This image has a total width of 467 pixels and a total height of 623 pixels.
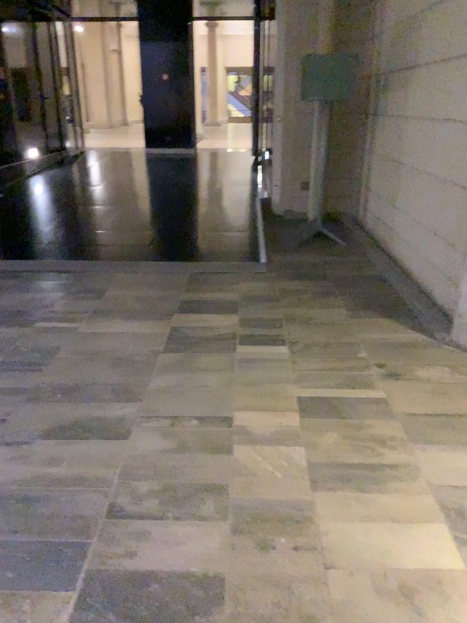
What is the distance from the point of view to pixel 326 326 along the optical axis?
3393 mm

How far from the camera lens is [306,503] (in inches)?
74.6

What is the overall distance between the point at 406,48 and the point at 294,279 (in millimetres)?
2179

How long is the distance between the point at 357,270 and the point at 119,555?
3.38 m

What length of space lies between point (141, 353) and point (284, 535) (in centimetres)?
155

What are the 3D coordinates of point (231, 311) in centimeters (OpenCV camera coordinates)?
(-1, 5, 363)

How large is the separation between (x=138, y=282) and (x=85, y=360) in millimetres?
1396

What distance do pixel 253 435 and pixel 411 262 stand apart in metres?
2.59

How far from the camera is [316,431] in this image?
2.31m

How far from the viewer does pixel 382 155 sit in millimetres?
4969

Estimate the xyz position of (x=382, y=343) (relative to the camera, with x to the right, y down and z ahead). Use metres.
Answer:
(0.91, 0.23, 3.16)

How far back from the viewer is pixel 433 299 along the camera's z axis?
378 cm

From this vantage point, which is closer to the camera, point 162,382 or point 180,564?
point 180,564

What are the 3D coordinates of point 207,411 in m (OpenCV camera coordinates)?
(-0.12, 0.51, 2.48)

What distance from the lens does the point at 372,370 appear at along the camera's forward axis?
284 cm

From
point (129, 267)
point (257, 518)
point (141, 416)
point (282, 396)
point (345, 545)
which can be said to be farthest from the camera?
point (129, 267)

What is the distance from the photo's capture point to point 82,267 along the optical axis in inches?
185

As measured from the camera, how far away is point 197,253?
4949mm

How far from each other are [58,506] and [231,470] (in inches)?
26.0

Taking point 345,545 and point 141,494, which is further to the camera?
point 141,494

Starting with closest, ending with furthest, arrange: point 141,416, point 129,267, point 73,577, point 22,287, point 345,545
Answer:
point 73,577
point 345,545
point 141,416
point 22,287
point 129,267

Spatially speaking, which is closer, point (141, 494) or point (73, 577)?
point (73, 577)

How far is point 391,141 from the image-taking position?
15.6 feet
